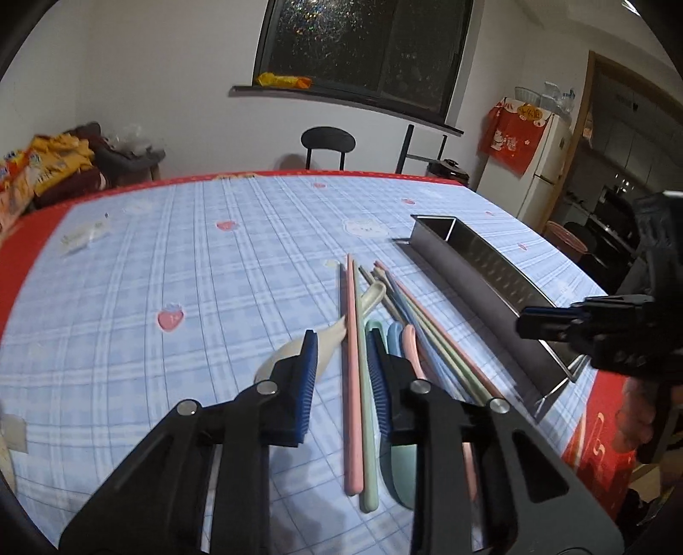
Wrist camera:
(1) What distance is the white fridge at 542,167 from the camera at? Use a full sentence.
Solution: Measured from the camera, the white fridge at 542,167 is 1316 mm away.
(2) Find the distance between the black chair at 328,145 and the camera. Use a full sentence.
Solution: The black chair at 328,145 sits 1084 mm from the camera.
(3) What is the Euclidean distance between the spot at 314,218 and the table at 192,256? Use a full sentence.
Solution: The straight-line distance between the spot at 314,218 and the table at 192,256 is 180 mm.
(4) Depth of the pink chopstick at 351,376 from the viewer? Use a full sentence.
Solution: From the viewpoint of this photo, the pink chopstick at 351,376 is 173 mm away.
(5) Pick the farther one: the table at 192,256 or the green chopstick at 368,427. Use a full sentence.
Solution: Comparing how far the table at 192,256 and the green chopstick at 368,427 are from the camera, the farther is the table.
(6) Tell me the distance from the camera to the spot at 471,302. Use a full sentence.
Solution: The distance between the lens and the spot at 471,302 is 271 mm.
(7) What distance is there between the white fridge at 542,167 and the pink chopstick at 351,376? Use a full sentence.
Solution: The distance of the white fridge at 542,167 from the pink chopstick at 351,376 is about 1975 mm.
